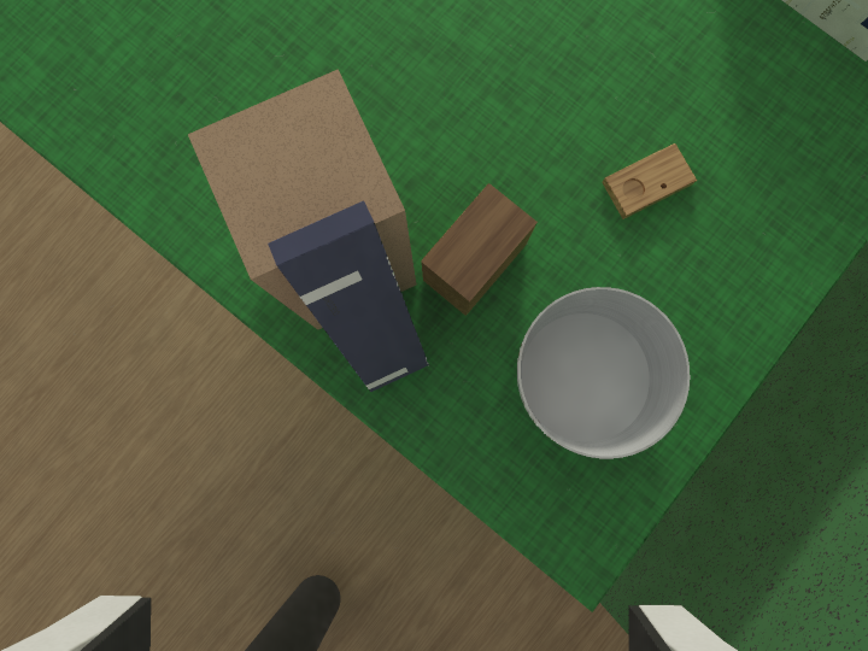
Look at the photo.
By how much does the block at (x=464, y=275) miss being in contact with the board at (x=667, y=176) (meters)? 0.08
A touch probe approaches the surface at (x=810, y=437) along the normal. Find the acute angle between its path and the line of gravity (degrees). 90
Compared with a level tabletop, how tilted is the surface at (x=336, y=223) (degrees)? 14
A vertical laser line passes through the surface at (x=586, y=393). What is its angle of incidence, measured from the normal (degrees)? 0
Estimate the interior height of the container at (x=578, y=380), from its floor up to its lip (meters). 0.05
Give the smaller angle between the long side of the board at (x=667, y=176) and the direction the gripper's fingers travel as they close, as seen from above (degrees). 28
